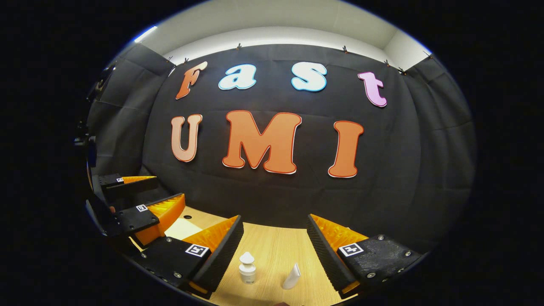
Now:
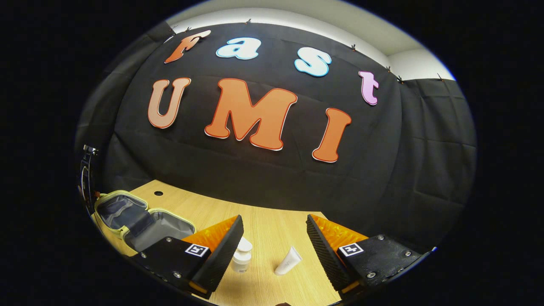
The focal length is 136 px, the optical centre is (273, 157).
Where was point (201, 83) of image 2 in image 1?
[212, 117]
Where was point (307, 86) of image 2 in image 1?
[309, 103]
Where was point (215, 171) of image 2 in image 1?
[237, 197]
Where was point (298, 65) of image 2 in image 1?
[295, 84]
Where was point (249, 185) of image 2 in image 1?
[271, 208]
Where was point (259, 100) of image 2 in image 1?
[266, 127]
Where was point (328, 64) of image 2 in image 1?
[324, 75]
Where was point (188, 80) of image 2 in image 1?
[200, 117]
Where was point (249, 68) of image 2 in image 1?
[251, 97]
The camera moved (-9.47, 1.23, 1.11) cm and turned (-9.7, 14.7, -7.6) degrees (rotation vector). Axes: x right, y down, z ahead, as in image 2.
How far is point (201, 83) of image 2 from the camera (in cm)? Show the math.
In image 1: (212, 117)
Lens distortion: too large to triangulate
Depth ≈ 47.9 cm
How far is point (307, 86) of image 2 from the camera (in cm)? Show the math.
In image 1: (309, 103)
Lens distortion: too large to triangulate
Depth ≈ 55.0 cm
